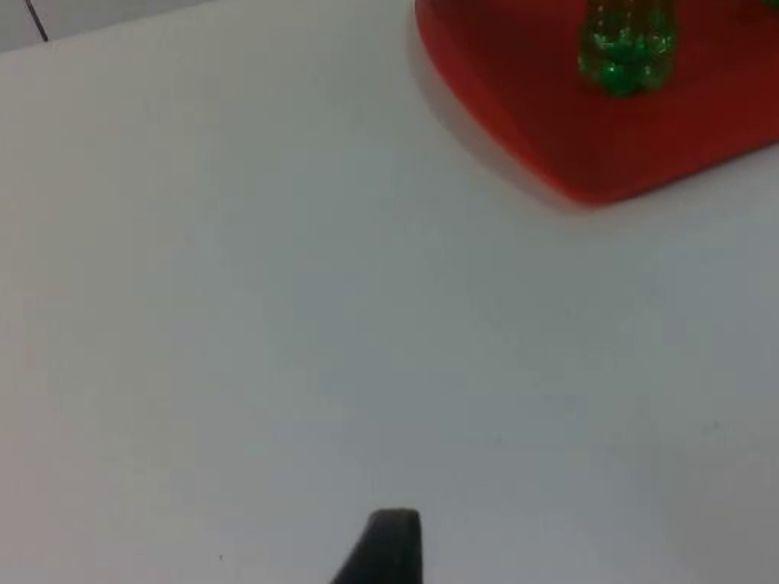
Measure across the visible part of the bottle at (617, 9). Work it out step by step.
Real size ≈ 5.3 cm
Opposite edges: (587, 8), (674, 12)
Size in the image = √((674 − 587)² + (12 − 8)²) = 87 px
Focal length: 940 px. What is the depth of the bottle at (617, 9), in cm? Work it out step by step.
Distance = focal length × real size ÷ size in the image = 940 × 5.3 ÷ 87 = 57.3 cm
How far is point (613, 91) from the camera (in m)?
0.612
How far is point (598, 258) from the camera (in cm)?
53.1
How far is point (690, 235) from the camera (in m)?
0.537
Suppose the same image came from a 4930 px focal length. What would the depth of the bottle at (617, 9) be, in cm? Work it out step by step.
Distance = focal length × real size ÷ size in the image = 4930 × 5.3 ÷ 87 = 300.3 cm
